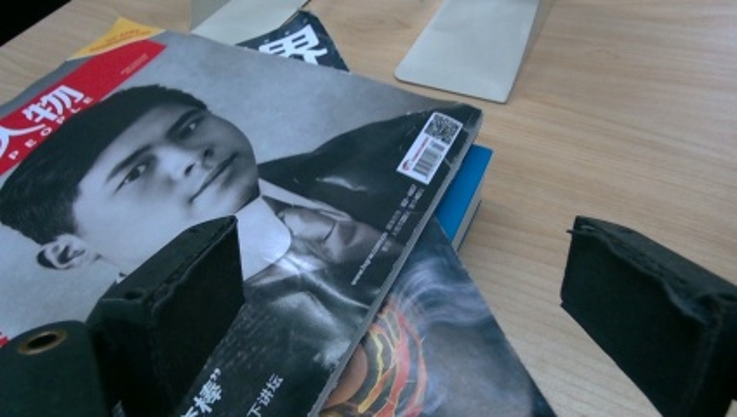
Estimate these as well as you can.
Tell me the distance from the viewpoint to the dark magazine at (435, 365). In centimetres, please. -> I'd say 11.6 centimetres.
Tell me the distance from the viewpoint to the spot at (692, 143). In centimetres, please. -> I'd say 21.1 centimetres.
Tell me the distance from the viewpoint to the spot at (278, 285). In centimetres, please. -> I'd say 13.0 centimetres.
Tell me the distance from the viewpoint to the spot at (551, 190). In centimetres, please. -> I'd say 20.8 centimetres.
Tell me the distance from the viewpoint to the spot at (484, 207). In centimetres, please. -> I'd say 20.8 centimetres.
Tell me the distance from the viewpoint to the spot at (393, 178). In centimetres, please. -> I'd say 15.2 centimetres.
